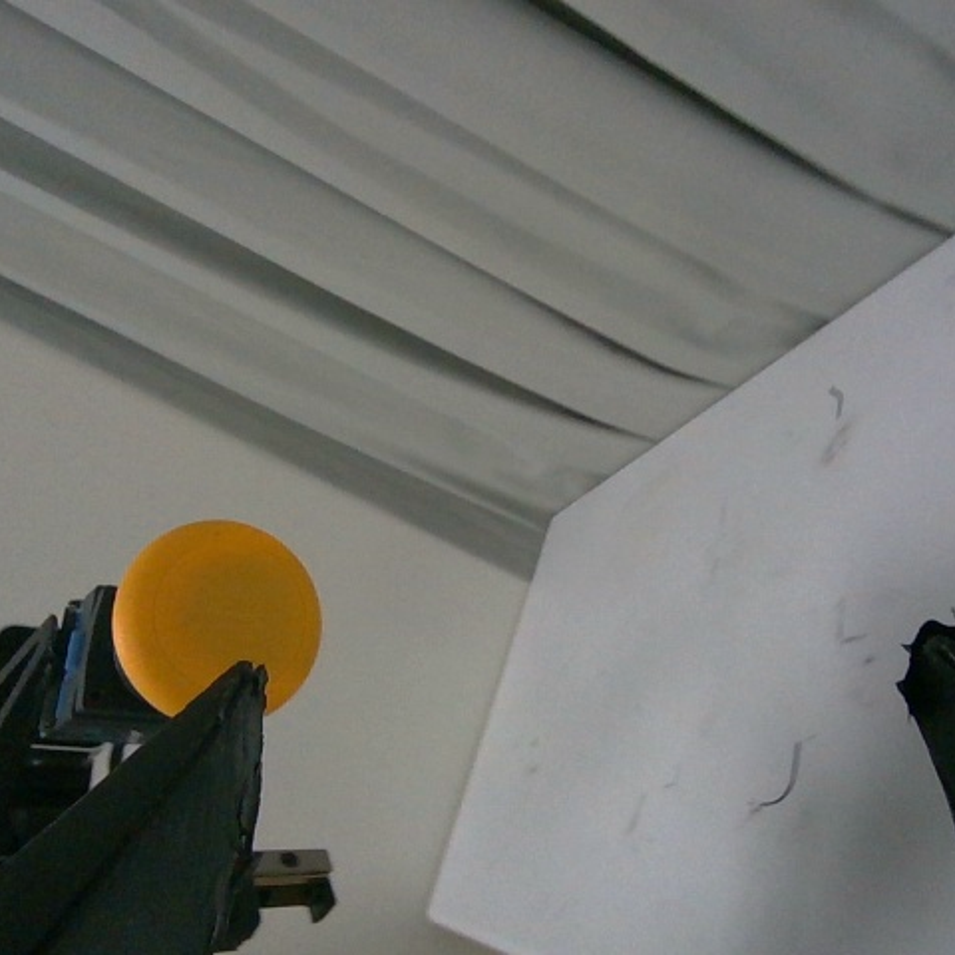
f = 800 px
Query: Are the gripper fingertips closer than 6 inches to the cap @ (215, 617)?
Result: yes
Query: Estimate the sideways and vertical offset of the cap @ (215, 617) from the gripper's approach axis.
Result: 2.3 inches to the left; 0.9 inches down
